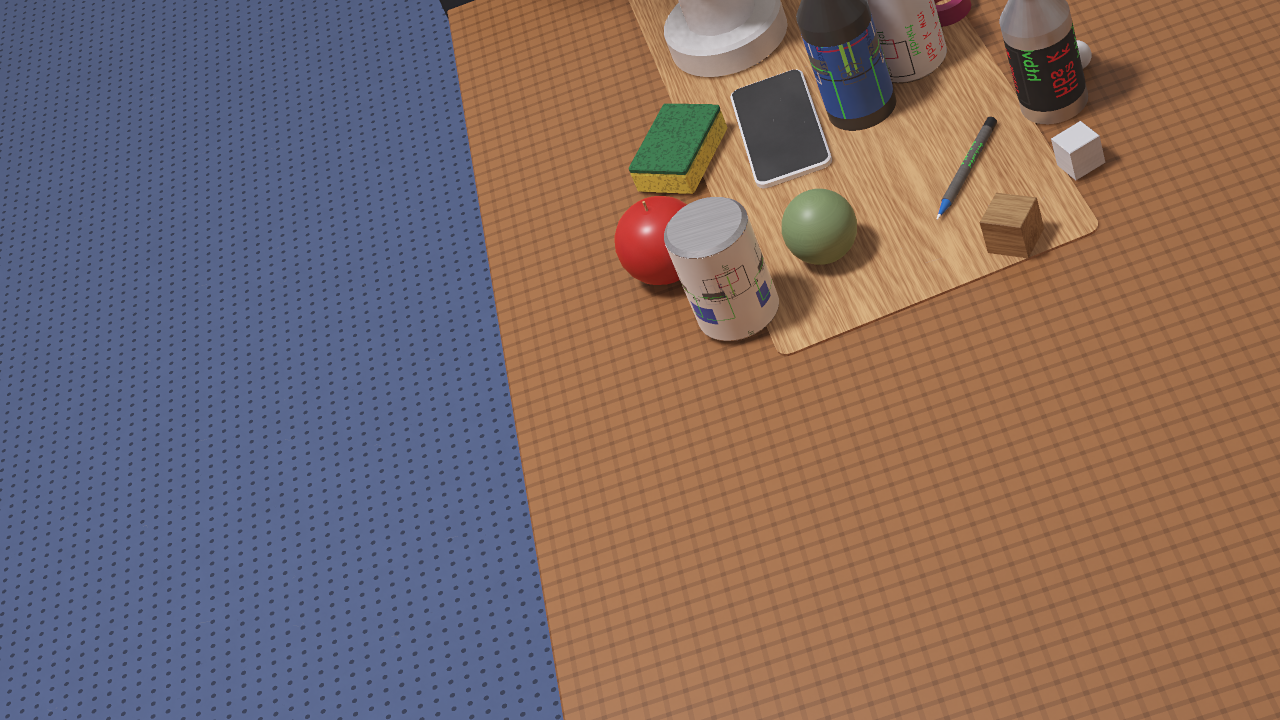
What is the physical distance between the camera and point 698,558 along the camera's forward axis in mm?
1706

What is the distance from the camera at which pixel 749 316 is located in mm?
1839

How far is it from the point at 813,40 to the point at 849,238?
20.3 cm

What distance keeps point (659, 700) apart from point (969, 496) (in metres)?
0.288

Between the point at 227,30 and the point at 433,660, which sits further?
the point at 227,30

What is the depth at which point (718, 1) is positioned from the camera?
2.090m

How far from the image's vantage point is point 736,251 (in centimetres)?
179.4

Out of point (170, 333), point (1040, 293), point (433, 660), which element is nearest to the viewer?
point (1040, 293)

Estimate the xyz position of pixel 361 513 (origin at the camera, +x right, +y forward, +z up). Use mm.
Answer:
(-408, 3132, -225)

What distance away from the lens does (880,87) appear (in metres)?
1.982

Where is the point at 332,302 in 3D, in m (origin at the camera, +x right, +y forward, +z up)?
(-0.502, 3.495, 0.094)

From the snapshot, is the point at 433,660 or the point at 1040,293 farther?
the point at 433,660

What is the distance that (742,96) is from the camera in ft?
6.831

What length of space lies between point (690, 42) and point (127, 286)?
1846mm

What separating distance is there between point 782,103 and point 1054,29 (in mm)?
301

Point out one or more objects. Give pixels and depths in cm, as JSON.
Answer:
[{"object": "phone", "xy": [780, 129], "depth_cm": 202.9}, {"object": "ball", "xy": [819, 226], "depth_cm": 184.6}]

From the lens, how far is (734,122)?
2.072 meters

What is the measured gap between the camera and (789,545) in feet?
5.532
